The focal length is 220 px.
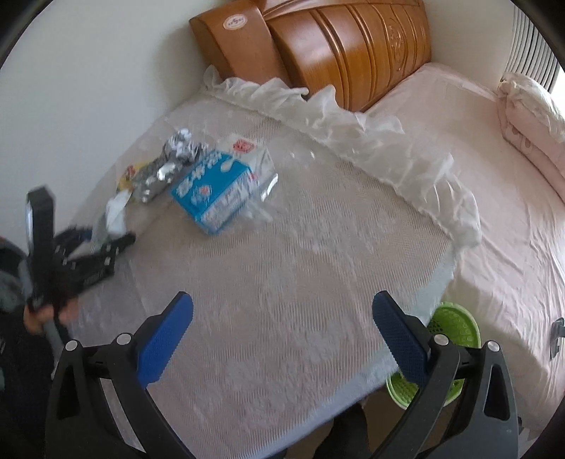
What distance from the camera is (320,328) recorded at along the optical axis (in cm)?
17.3

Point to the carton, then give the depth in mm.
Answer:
(219,187), 209 mm

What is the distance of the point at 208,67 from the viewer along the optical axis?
1.255 feet

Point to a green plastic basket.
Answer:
[451,332]

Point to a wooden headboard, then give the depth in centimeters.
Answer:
(353, 52), 46.9 centimeters

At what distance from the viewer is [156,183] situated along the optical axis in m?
0.25

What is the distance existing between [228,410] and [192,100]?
567 mm

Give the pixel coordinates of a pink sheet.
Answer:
(494, 212)

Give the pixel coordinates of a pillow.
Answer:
(529, 113)

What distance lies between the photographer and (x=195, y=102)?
1.303 feet

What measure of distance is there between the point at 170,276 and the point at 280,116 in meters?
0.27

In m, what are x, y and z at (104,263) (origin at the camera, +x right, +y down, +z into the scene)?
(-0.194, 0.033, 0.178)

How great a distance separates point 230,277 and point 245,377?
100 mm

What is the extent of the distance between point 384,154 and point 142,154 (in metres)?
0.44

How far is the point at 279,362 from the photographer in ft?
0.55

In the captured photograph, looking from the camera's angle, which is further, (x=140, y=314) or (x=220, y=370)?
(x=140, y=314)

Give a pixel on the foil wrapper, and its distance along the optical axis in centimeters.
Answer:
(166, 169), 25.3 centimeters

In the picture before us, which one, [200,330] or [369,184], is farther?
[369,184]

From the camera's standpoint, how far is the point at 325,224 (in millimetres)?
212

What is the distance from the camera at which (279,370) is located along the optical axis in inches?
6.43

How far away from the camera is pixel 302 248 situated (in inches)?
8.16

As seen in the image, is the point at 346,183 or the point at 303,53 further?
the point at 303,53

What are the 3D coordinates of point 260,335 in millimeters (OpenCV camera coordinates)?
(-19, 93, 181)
